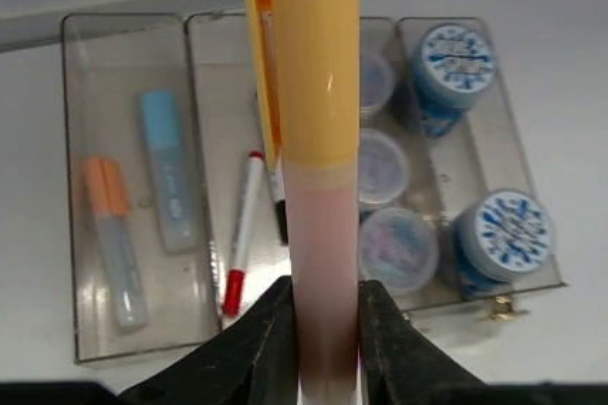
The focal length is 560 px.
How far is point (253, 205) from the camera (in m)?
0.404
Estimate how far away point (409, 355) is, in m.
0.091
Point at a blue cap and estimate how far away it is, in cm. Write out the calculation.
Pixel: (156, 105)
Edges: (142, 122), (178, 117)
Size in the image = √((178 − 142)² + (122 − 117)²) = 36 px
Actual size ≈ 2.6 cm
Distance = focal length × actual size / size in the image = 560 × 2.6 / 36 = 40.4 cm
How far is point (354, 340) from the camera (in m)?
0.099
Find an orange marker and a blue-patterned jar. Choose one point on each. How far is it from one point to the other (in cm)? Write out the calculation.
Orange marker: at (107, 188), depth ≈ 37.3 cm
Blue-patterned jar: at (453, 63), depth ≈ 41.2 cm
Difference in the image plane ≈ 25.9 cm
Depth difference = 41.2 − 37.3 = 3.9 cm
Distance = √(difference in the image plane² + depth difference²) = √(25.9² + 3.9²) = 26.2 cm
